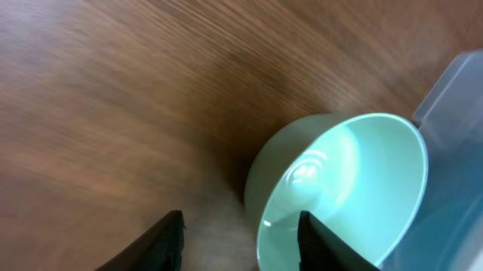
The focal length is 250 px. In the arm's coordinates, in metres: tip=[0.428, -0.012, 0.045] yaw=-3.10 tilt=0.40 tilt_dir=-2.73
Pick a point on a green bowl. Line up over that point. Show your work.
Green bowl: pixel (339, 166)
Spot straight below the gripper: (204, 164)
Offset right in the image ~ 0.104 m
Offset up in the image ~ -0.018 m
Image right, in the arm's axes = (cos(yaw), sin(yaw)) = (cos(-3.10), sin(-3.10)) = (-0.999, -0.042)
Image up, in the arm's axes = (-sin(yaw), cos(yaw)) = (0.042, -0.999)
Move = offset right * image right + offset up * image up = 0.104 * (-0.999, -0.042) + (-0.018) * (0.042, -0.999) = (-0.105, 0.014) m
Goal = tip + move = (0.428, -0.012) + (-0.105, 0.014) = (0.323, 0.002) m
Distance to move = sqrt((-0.105)**2 + 0.014**2) = 0.106 m
Lined up to begin with (within 0.02 m)? 0.106 >= 0.02, so no
